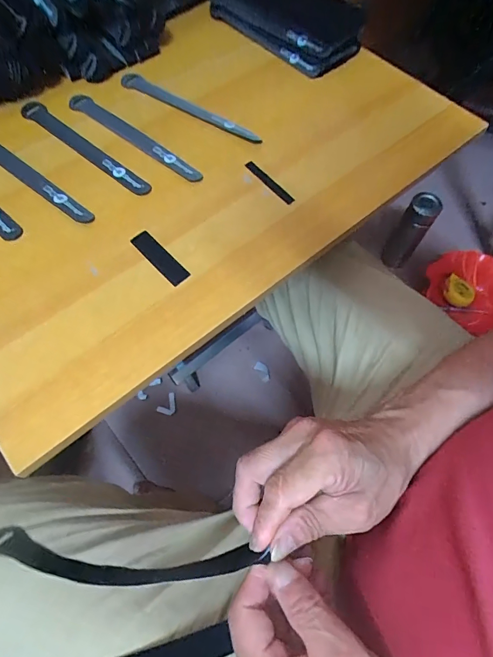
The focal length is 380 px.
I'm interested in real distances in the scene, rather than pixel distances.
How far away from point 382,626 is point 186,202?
375 mm

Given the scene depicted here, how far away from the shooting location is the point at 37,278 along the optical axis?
0.34 m

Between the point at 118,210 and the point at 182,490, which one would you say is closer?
the point at 118,210

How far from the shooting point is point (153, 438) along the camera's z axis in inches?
30.21

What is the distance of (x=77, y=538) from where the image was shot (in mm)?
298

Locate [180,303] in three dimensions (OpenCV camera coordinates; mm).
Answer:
(-59, -22, 339)

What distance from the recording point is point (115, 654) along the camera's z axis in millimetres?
258

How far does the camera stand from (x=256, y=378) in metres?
0.82

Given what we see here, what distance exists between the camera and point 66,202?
14.72 inches

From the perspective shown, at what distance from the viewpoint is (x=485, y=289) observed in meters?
0.92

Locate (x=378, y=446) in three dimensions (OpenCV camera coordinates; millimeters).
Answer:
(90, 80, 260)

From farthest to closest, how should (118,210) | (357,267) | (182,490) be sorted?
(182,490) > (357,267) > (118,210)

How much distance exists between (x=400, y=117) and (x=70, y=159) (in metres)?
0.44

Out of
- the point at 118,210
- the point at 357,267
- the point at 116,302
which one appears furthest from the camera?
the point at 357,267

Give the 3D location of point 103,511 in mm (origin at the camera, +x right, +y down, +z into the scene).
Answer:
(-124, 158, 332)

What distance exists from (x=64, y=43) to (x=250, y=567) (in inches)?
21.38

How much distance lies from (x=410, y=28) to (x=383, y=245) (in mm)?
483

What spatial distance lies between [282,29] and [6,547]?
0.58 metres

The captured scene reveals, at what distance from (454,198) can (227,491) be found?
94.8cm

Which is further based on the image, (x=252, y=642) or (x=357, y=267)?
(x=357, y=267)

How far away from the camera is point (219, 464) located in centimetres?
78.4

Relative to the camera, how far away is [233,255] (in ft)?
1.20

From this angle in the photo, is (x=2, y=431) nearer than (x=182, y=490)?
Yes
